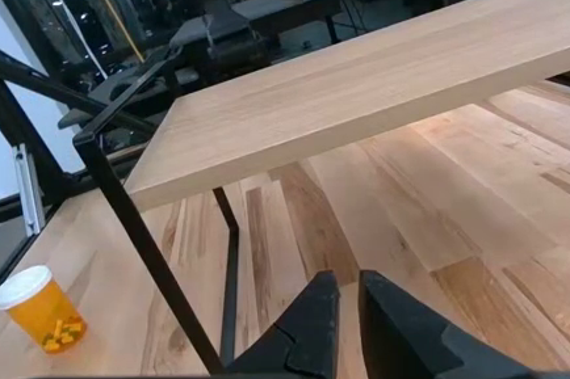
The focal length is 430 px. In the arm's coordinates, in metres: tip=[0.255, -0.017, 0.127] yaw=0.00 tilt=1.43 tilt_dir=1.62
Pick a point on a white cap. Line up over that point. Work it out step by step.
White cap: pixel (24, 285)
Where the gripper would land: below the picture
Error right in the picture ≈ -0.273 m
Error up in the picture ≈ 0.179 m
Picture right, in the arm's axes = (cos(yaw), sin(yaw)) = (cos(0.00), sin(0.00)) = (1.000, 0.000)
Picture up, in the arm's axes = (-sin(yaw), cos(yaw)) = (0.000, 1.000)
Move = error right × picture right + error up × picture up = -0.273 × (1.000, 0.000) + 0.179 × (0.000, 1.000) = (-0.273, 0.179) m
New position = tip + move = (0.255, -0.017) + (-0.273, 0.179) = (-0.018, 0.162) m
Distance to move = √((-0.273)² + 0.179²) = 0.326 m
Lined up to begin with (within 0.02 m)? 0.326 ≥ 0.02, so no
